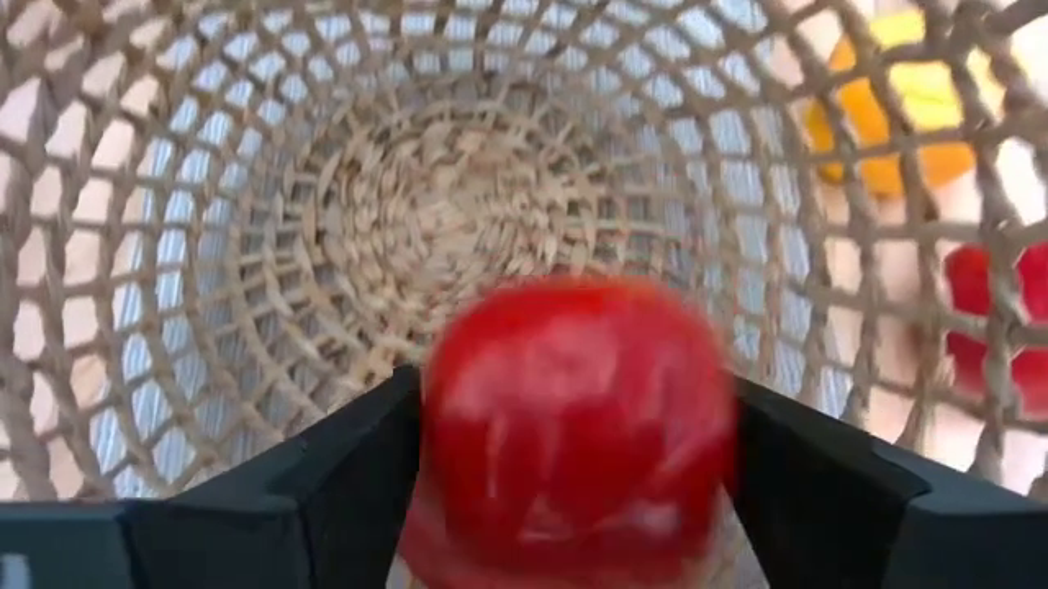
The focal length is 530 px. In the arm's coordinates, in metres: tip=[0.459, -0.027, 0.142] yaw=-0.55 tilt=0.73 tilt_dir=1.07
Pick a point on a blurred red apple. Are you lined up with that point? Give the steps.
Blurred red apple: at (572, 427)
Where the gripper would land if lowered vertically: (571, 387)
Offset right in the image: about -0.001 m
Offset up in the image: about -0.011 m
Image right, in the arm's axes = (cos(yaw), sin(yaw)) = (cos(-0.55), sin(-0.55)) = (0.853, -0.523)
Image up, in the arm's axes = (-sin(yaw), cos(yaw)) = (0.523, 0.853)
Move = offset right * image right + offset up * image up = -0.001 * (0.853, -0.523) + (-0.011) * (0.523, 0.853) = (-0.007, -0.009) m
Target = tip + move = (0.459, -0.027) + (-0.007, -0.009) = (0.452, -0.036) m
Distance to move = sqrt((-0.007)^2 + (-0.009)^2) = 0.011 m
Lined up (within 0.02 m)? 0.011 < 0.02, so yes
